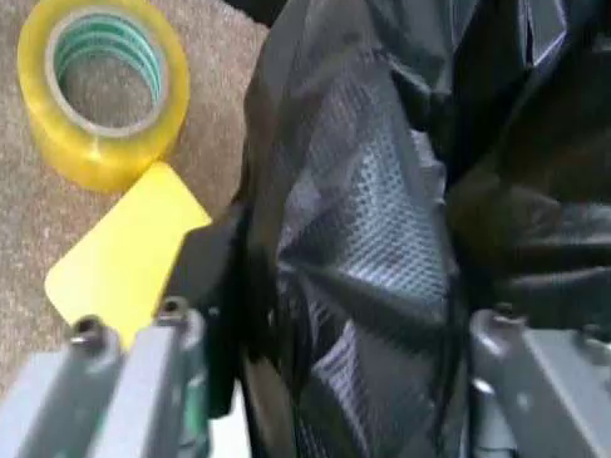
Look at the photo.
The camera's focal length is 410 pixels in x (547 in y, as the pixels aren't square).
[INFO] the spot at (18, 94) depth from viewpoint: 30.4 centimetres
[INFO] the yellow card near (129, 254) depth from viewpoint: 29.3 centimetres
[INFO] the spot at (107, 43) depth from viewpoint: 32.8 centimetres
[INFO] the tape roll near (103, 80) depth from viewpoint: 33.3 centimetres
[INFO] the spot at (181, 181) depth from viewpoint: 32.1 centimetres
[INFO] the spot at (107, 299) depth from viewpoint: 27.8 centimetres
